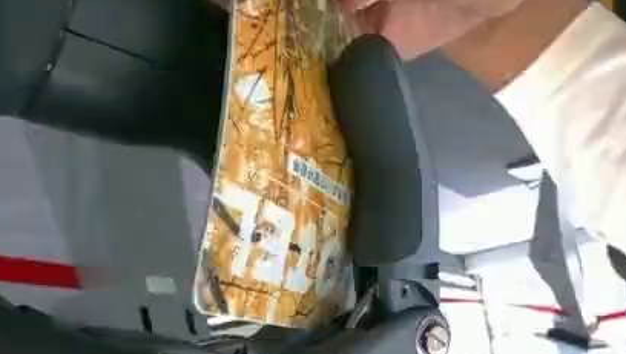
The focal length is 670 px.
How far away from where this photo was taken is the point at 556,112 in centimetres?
49.7

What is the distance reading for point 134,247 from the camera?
43.68 inches

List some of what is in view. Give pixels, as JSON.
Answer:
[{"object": "card", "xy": [276, 140]}]

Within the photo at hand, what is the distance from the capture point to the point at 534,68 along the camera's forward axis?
19.29 inches

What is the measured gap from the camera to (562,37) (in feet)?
1.59

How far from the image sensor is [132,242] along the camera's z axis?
1.11m

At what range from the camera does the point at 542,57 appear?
0.49 m

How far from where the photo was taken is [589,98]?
1.601 feet

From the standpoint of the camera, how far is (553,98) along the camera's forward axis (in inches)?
19.44
